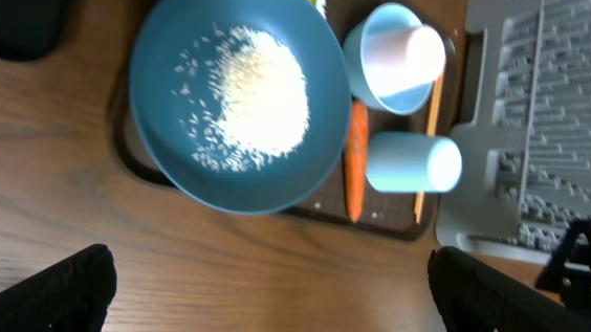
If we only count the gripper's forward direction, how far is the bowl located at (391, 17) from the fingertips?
around 327 mm

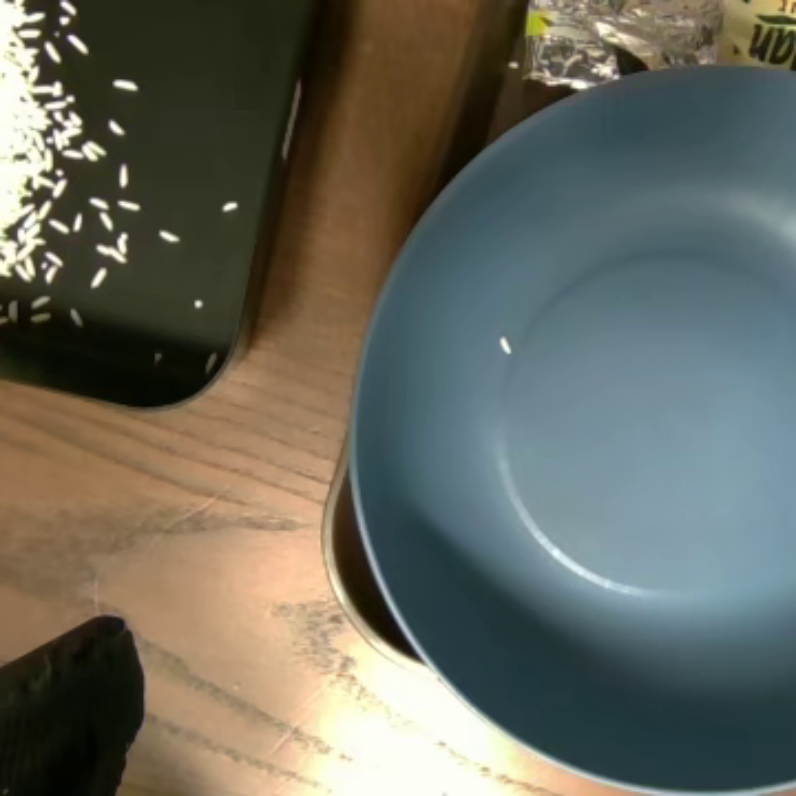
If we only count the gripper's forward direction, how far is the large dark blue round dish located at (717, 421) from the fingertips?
around 144 mm

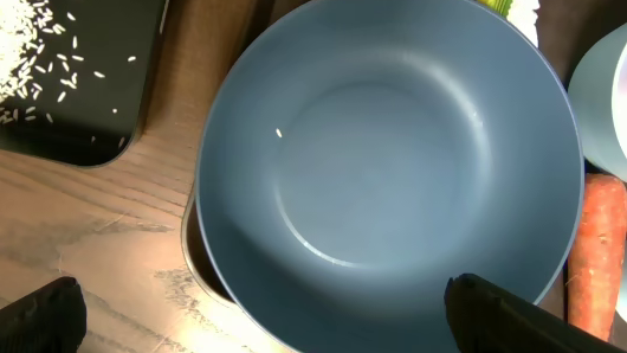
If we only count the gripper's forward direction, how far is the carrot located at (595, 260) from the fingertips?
around 108 mm

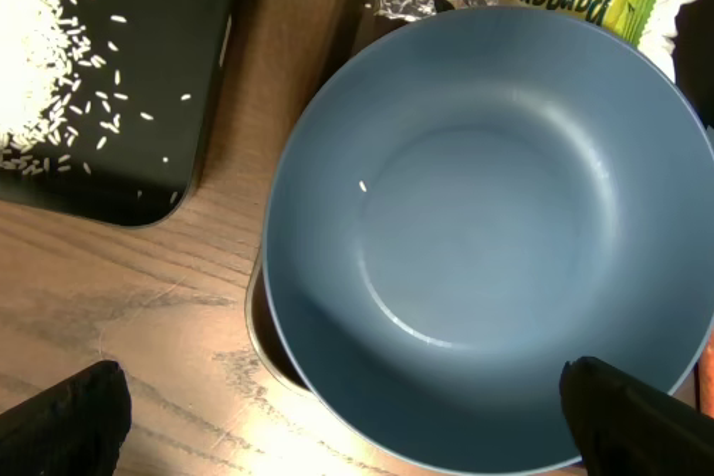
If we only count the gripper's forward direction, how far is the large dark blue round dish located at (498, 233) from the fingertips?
around 144 mm

